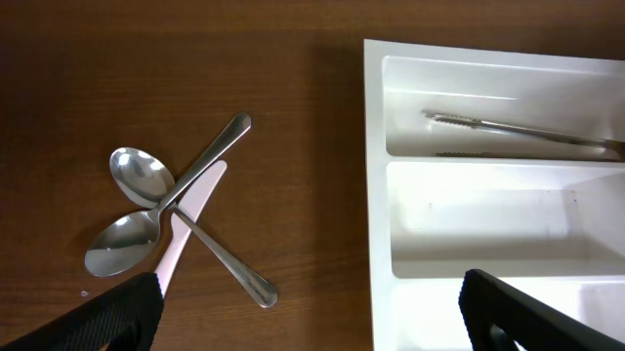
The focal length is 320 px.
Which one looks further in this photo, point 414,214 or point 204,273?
point 414,214

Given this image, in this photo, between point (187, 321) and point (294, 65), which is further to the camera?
point (294, 65)

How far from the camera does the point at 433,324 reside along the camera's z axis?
0.296m

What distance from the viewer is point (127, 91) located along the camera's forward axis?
0.311 metres

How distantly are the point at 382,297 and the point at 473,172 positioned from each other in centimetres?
14.4

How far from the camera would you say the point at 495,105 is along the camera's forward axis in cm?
35.2

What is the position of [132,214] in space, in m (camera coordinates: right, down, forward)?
(-0.161, 0.033, 0.280)

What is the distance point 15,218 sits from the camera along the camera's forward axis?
275 mm

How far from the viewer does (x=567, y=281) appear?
26.9 cm

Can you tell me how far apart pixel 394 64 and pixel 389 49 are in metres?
0.016

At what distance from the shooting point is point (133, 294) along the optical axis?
82 mm

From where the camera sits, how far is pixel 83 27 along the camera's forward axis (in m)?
0.322

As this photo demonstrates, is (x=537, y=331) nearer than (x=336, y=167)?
Yes

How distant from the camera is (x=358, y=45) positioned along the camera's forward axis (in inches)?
13.83

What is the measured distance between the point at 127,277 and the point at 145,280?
227 millimetres

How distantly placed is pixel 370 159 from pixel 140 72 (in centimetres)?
24.5

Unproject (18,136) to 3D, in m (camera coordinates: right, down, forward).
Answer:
(-0.273, -0.037, 0.290)

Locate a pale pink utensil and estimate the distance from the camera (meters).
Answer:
(175, 243), 0.280 meters
